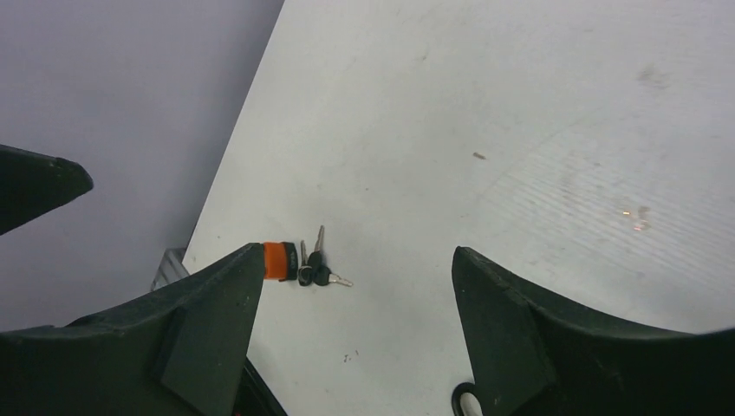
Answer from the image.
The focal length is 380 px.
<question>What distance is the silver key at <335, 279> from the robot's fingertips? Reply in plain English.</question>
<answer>Distance is 10.6 inches.</answer>
